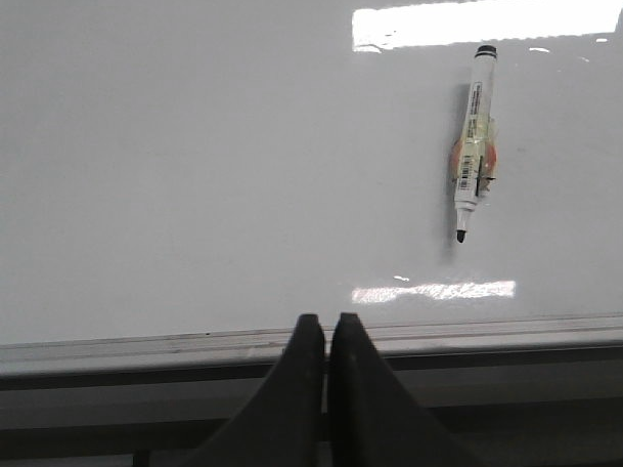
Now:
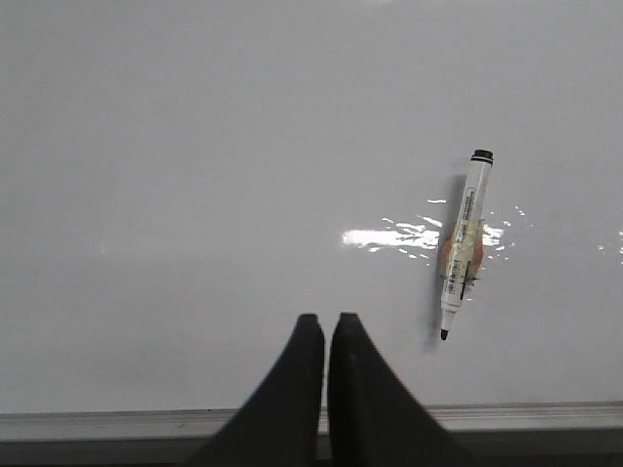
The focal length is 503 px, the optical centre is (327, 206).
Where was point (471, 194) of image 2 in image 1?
[477, 88]
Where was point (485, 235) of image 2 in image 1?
[495, 137]
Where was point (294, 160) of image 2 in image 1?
[290, 77]
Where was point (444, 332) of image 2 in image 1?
[461, 233]
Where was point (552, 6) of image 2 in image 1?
out of view
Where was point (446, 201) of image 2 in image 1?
[450, 109]
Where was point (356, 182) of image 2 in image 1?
[356, 96]
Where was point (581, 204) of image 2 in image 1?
[593, 106]
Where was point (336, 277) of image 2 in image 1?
[339, 189]
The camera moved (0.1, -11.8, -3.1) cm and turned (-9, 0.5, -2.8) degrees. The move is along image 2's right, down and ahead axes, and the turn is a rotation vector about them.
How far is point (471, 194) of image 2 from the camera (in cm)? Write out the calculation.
In image 1: (477, 88)
Lens distortion: small
Without the rotation = (477, 88) rotated by (9, -0.5, 2.8) degrees = (487, 9)
Disparity in y = 9 - 194 = -185 px
Pixels from centre = 9 - 206 = -197 px
Depth = (focal length · move down - pixels from centre · move ahead) / disparity = (503 · (-11.8) - (-197) · (-3.1)) / (-185) = (-5935.4 - 610.7) / (-185) = -6546.1 / (-185) = 35.4 cm
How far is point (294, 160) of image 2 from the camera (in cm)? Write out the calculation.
In image 1: (290, 77)
Lens distortion: small
Without the rotation = (290, 77) rotated by (9, -0.5, 2.8) degrees = (292, -13)
Disparity in y = -13 - 160 = -173 px
Pixels from centre = -13 - 206 = -219 px
Depth = (focal length · move down - pixels from centre · move ahead) / disparity = (503 · (-11.8) - (-219) · (-3.1)) / (-173) = (-5935.4 - 678.9) / (-173) = -6614.3 / (-173) = 38.2 cm
